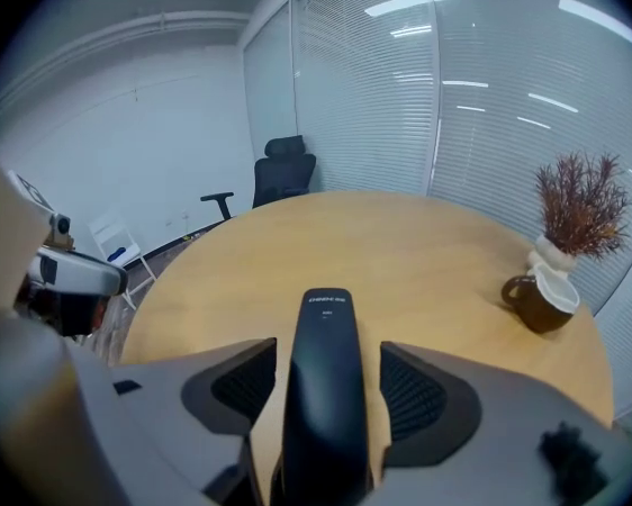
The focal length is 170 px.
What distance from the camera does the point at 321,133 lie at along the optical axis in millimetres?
1060

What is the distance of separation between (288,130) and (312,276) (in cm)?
153.5

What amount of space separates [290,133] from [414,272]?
1543mm

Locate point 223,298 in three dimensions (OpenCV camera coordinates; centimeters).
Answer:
(-14.3, 6.9, 24.0)

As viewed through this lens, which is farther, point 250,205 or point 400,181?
point 250,205

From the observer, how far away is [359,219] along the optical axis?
440 mm

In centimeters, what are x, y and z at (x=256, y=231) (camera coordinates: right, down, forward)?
(-15.2, -5.6, 42.6)

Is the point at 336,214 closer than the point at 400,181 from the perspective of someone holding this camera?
Yes

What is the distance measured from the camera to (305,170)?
3.795 feet

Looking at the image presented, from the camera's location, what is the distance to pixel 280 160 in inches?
46.99

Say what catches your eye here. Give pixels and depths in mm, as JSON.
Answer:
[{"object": "telephone", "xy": [324, 385], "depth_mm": 85}]

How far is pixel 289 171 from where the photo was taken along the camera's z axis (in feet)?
3.869

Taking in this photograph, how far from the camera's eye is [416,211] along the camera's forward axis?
0.477 m

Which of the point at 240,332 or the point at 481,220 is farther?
the point at 481,220

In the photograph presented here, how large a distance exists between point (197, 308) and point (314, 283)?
0.604 feet

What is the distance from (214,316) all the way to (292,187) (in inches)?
44.61

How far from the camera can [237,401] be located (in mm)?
52

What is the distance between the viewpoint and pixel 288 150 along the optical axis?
1.185m
